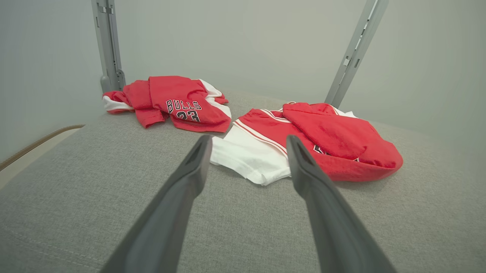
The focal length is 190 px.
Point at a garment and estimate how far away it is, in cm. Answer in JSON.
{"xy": [176, 97], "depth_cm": 33.8}
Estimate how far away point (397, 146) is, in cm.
40.7
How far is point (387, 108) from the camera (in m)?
0.822
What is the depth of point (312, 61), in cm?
76.6
